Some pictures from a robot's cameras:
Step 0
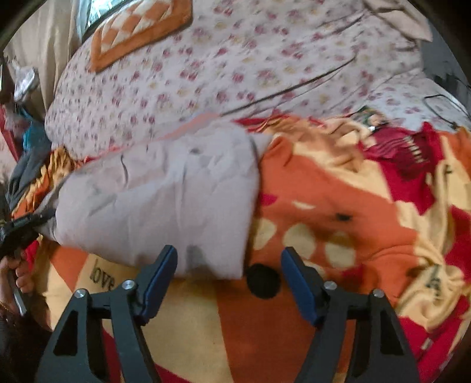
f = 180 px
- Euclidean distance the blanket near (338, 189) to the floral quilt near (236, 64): 36.3 centimetres
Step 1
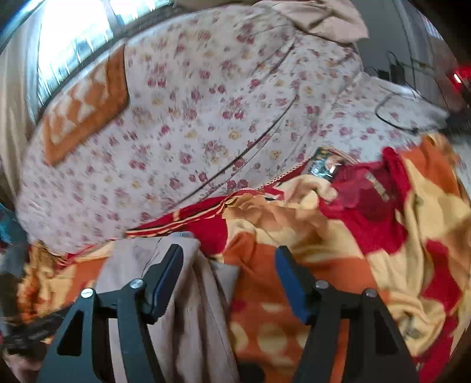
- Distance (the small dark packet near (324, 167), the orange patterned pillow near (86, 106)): 62.8 centimetres
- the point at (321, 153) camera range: 31.7 centimetres
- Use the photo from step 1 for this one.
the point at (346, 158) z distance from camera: 27.3 centimetres
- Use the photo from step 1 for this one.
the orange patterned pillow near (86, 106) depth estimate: 34.6 centimetres
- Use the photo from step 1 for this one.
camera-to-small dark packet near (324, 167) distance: 29.6 centimetres
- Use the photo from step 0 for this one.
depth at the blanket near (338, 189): 17.2 centimetres
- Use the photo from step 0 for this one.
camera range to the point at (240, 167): 17.8 centimetres
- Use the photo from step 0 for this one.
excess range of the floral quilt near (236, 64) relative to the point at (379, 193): 17.2 centimetres
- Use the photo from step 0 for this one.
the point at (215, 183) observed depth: 16.5 centimetres
